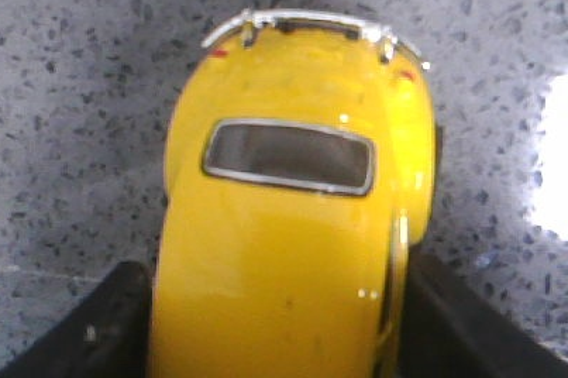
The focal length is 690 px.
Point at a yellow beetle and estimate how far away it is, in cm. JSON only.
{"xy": [300, 145], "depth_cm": 10.2}
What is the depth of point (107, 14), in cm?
13.9
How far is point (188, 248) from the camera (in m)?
0.097
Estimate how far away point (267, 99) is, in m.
0.107
